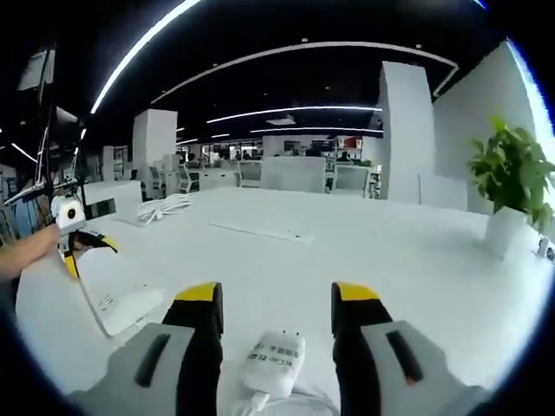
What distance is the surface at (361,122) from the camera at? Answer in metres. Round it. 4.2m
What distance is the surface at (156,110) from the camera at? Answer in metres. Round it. 3.7m
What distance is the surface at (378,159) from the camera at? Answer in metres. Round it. 4.2m
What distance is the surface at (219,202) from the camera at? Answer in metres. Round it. 0.7m
